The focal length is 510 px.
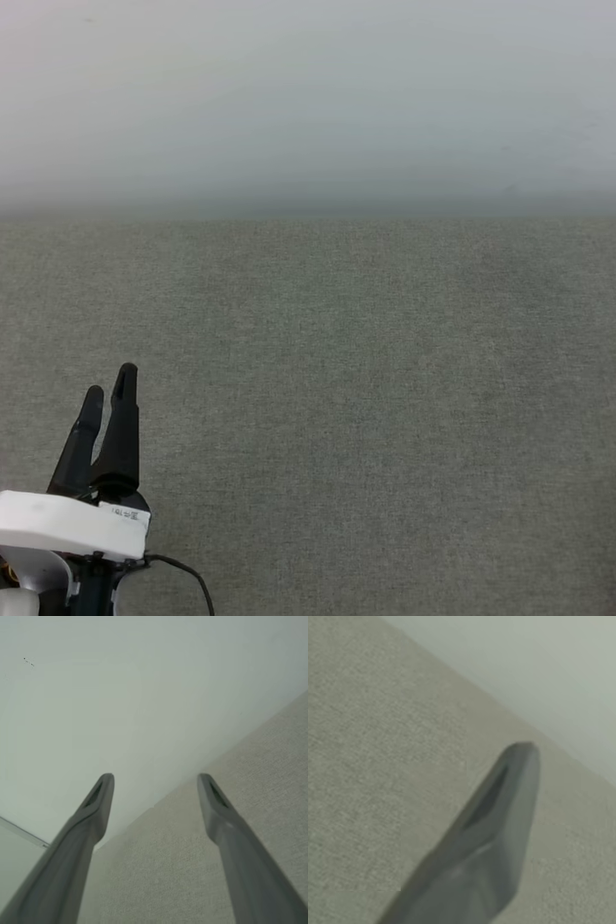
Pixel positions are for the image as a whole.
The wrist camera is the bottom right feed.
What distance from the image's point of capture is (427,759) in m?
0.35

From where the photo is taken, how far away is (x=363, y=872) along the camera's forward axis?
0.27m

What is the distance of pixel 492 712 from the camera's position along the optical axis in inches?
17.64

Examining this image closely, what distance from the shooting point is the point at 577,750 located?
68.5 cm

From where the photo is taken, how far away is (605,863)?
39.0 centimetres

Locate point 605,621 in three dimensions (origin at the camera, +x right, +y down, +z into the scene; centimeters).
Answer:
(15.8, -17.5, 57.4)

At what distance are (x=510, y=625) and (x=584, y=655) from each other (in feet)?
0.31

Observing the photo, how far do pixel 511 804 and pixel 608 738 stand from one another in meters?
0.60

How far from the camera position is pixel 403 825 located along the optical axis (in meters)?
0.30

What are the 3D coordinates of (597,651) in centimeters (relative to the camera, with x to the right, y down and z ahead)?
(15.3, -14.3, 59.6)

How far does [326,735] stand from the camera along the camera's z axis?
315mm

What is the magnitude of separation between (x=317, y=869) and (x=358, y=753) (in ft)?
0.26

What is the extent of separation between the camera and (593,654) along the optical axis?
60.0cm

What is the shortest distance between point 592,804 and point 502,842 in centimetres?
37.2

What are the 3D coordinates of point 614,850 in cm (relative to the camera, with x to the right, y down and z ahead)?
(12.0, 6.8, 41.3)

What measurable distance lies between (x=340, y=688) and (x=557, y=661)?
0.33 metres

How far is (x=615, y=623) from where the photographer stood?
1.875 ft

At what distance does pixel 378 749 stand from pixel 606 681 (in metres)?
0.37
